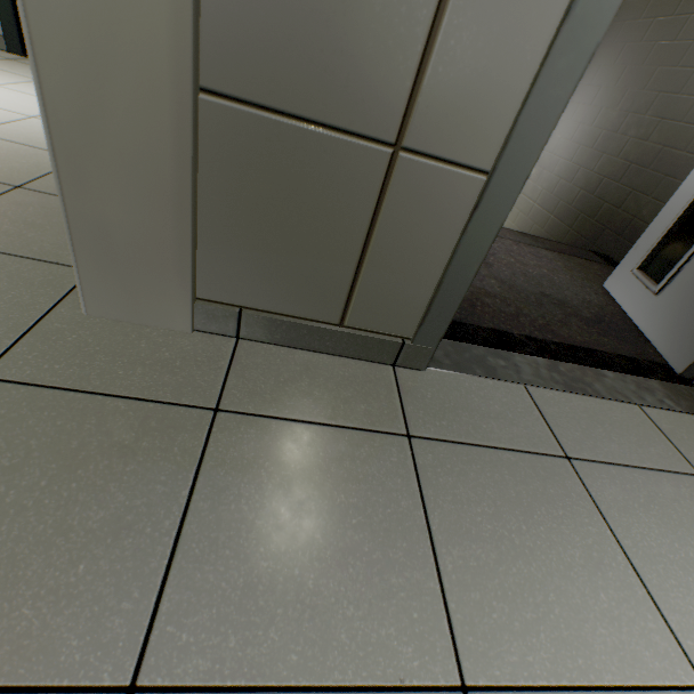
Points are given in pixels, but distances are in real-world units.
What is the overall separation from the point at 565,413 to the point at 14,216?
2.06 m

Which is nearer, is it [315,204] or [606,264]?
[315,204]

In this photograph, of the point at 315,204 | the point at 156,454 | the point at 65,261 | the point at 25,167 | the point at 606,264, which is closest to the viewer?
the point at 156,454

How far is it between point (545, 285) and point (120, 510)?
230cm

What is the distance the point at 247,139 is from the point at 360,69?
272 mm

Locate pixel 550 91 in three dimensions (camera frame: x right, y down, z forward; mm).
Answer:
(417, -523, 751)

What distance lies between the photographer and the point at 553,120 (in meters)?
0.78

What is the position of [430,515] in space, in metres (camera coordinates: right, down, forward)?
(0.19, 0.38, 0.82)

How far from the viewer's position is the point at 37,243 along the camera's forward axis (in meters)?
1.21

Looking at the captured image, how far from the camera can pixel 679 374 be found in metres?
1.69

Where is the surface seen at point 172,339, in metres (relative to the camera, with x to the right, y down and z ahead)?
(-0.49, -0.02, 1.03)

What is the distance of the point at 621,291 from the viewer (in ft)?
7.42

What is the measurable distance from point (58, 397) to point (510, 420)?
120cm

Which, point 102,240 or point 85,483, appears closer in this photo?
point 85,483

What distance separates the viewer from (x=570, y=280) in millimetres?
2399

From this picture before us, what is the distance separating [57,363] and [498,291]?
1.86m

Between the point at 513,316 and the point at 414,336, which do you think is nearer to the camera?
the point at 414,336

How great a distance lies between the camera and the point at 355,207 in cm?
89

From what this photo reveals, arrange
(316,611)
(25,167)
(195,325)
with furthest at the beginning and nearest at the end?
1. (25,167)
2. (195,325)
3. (316,611)

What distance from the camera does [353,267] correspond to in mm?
994

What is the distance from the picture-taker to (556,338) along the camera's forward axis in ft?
5.51

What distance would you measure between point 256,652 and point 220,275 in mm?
816

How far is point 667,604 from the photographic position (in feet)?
2.64
